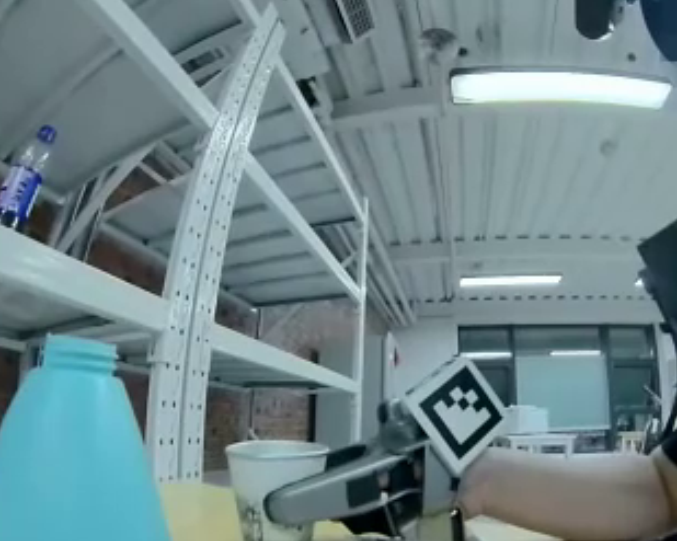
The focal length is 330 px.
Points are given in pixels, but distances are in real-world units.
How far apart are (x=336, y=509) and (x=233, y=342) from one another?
0.511 meters

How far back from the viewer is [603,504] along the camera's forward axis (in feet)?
0.593

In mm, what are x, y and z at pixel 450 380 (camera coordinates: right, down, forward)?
(82, 79, 225)

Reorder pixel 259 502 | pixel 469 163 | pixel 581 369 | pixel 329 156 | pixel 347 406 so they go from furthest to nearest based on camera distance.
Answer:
pixel 581 369, pixel 469 163, pixel 347 406, pixel 329 156, pixel 259 502

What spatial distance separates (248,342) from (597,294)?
542.4cm

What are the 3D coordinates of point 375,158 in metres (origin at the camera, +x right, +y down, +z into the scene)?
(0.281, -0.905, 2.731)

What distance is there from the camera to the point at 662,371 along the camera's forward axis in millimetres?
3404

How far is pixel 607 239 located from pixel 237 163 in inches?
154.45

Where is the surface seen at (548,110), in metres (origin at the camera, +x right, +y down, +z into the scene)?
(1.277, -1.114, 1.905)

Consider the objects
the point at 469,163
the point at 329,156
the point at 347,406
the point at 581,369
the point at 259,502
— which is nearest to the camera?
the point at 259,502

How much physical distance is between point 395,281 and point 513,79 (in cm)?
254.8

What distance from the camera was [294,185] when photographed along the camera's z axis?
4.897ft

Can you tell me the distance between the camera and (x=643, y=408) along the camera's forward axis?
3378 millimetres

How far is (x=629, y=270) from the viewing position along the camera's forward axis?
11.399 feet

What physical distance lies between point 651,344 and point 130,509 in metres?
6.103

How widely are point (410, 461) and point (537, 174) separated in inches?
117.36

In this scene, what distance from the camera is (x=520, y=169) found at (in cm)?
254.5

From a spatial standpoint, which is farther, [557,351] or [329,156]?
[557,351]

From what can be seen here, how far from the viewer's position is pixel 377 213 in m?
3.392

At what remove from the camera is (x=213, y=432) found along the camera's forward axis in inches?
53.20

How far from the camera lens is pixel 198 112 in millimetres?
638

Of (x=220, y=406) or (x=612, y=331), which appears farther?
(x=612, y=331)

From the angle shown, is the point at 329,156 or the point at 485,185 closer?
the point at 329,156
